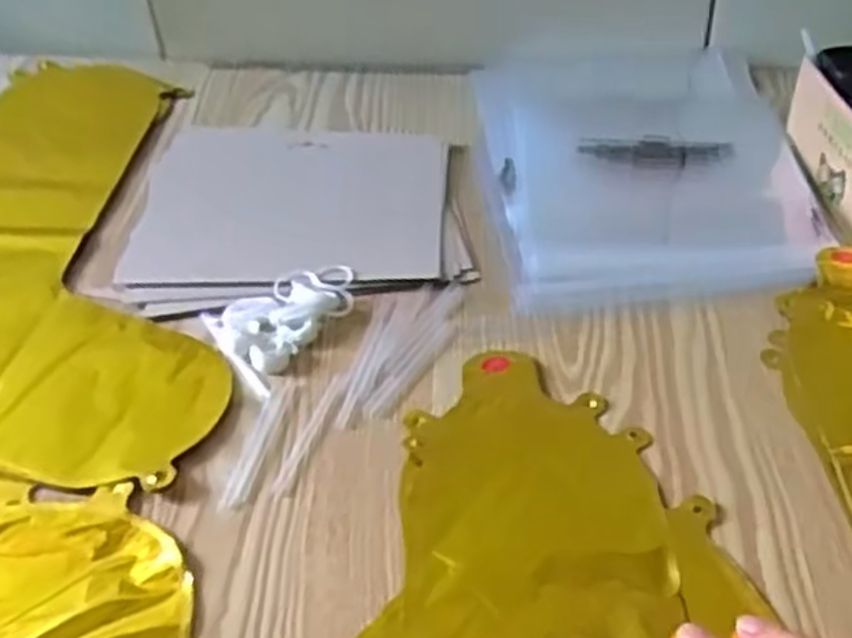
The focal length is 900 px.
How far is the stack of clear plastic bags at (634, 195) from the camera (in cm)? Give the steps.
Edge pixels: (482, 184), (811, 186)
True size ≈ 24.9 cm
Size in the image = √((811 - 482)² + (186 - 184)²) = 329 px
Depth = focal length × true size / size in the image = 900 × 24.9 / 329 = 68.1 cm
